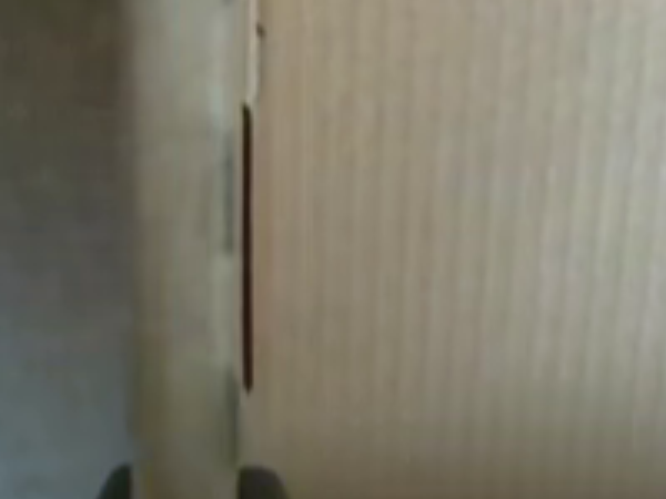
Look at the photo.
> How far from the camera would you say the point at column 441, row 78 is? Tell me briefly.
Estimated at 5.8 in.
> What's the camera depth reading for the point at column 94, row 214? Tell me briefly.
About 6.0 in.
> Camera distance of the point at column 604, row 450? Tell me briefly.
6.5 in.
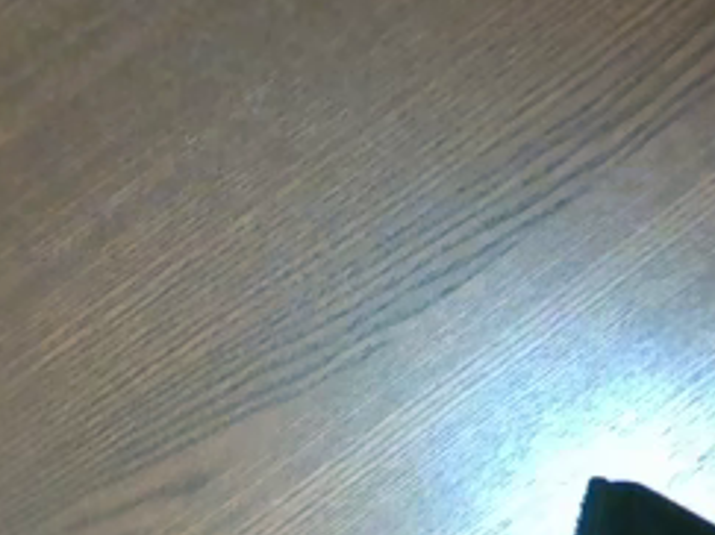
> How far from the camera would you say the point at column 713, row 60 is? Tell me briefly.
Estimated at 14.5 in.
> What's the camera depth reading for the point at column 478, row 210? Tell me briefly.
About 13.7 in.
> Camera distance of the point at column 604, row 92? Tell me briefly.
14.1 in.
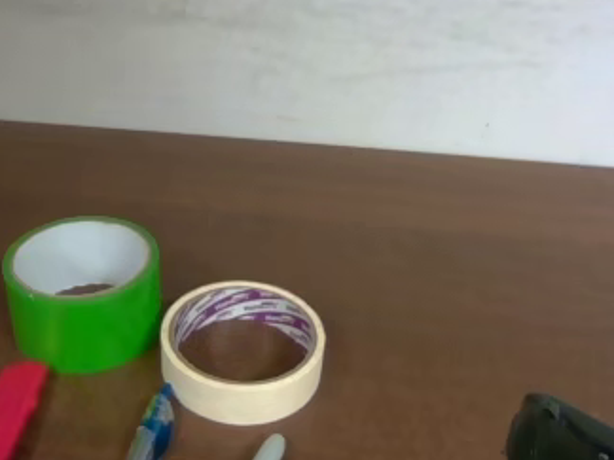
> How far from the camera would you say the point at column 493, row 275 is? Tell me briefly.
Estimated at 17.8 in.
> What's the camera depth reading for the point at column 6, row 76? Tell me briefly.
About 24.1 in.
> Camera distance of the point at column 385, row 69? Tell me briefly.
23.3 in.
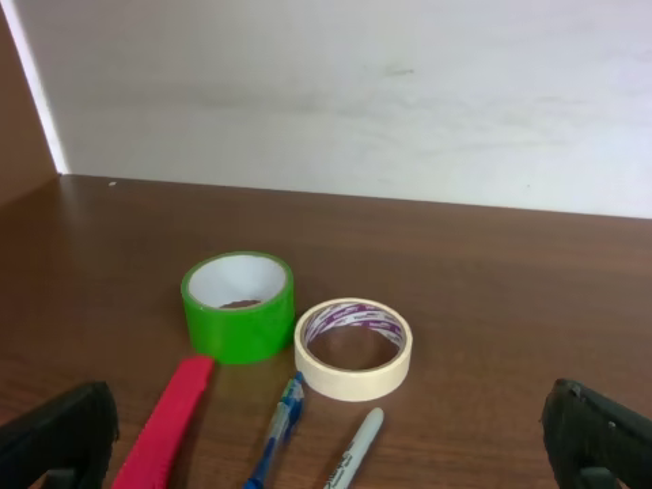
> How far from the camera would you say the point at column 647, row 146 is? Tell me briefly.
Estimated at 20.7 in.
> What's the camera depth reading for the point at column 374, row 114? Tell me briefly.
About 22.8 in.
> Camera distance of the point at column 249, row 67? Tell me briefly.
23.1 in.
